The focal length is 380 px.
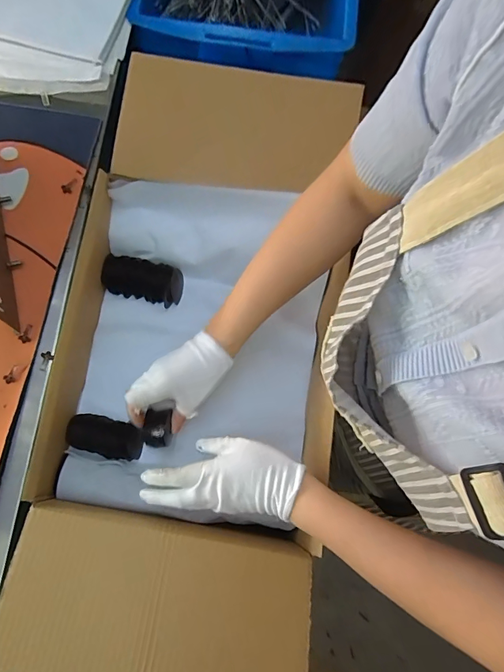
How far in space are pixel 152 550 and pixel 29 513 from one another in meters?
0.134

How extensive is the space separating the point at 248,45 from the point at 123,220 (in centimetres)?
28.5

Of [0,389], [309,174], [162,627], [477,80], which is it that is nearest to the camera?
[477,80]

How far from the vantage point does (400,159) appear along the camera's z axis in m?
0.334

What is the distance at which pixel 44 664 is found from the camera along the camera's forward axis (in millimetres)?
274

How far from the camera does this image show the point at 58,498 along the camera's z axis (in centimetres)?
39.9

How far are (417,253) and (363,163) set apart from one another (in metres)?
0.138

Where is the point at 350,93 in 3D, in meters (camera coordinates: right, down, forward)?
(0.112, -0.290, 0.564)

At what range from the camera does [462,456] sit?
0.235 m

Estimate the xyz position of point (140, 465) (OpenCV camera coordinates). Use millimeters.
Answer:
(-145, 170, 457)

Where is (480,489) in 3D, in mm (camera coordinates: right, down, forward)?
(117, 84, 212)

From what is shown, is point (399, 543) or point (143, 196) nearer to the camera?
point (399, 543)

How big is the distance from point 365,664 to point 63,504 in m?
1.468

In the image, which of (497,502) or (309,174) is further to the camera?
(309,174)

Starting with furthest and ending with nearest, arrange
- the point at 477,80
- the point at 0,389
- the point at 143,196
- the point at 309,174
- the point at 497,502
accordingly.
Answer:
the point at 309,174 > the point at 143,196 > the point at 0,389 > the point at 477,80 > the point at 497,502

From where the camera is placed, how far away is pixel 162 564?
13.62 inches

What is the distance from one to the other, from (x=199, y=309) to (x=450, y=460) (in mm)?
380

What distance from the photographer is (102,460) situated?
444 mm

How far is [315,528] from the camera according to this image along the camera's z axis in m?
0.356

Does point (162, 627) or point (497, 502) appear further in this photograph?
point (162, 627)

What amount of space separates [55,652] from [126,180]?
1.735ft

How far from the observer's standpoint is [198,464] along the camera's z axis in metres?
0.373

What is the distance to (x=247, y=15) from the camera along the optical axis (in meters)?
0.707
